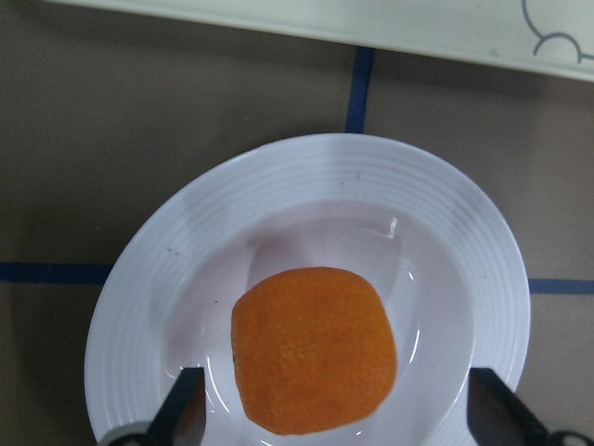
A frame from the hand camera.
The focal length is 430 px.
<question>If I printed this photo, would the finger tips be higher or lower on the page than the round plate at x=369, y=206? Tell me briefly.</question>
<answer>In the photo, the finger tips appear lower than the round plate at x=369, y=206.</answer>
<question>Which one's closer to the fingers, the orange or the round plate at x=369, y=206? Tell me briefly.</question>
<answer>It's the orange that's closer.</answer>
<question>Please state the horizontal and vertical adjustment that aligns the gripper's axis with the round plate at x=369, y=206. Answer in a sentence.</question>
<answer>Move the gripper 24 mm to the right and 60 mm up.</answer>
